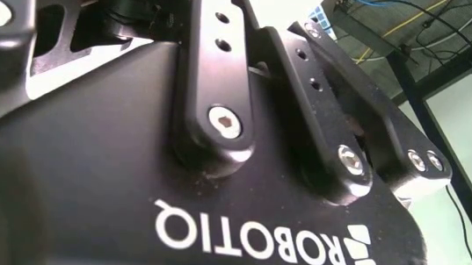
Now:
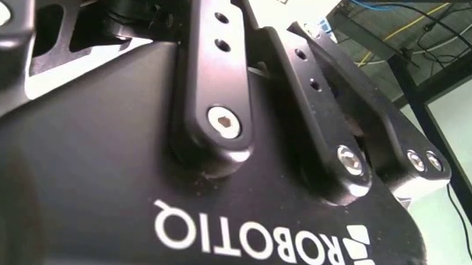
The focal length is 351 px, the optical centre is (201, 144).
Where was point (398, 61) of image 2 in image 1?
[397, 58]
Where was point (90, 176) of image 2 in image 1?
moved
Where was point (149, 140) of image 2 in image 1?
moved
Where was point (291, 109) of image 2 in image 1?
on the gripper
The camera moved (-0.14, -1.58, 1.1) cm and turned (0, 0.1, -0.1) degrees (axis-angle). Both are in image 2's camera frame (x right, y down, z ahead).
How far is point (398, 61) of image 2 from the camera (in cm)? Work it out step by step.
Same point in image 1: (397, 58)
Lens distortion: small
With the camera's turn undone = (397, 58) rotated by (0, -0.1, 0.1) degrees = (396, 58)
Disparity in y = 58 − 61 = -3 px, too small to triangulate
Depth by eye ≈ 128.5 cm
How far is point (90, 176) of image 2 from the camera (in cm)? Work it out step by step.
Same point in image 1: it moved, so can't triangulate
Depth by eye ≈ 6.1 cm
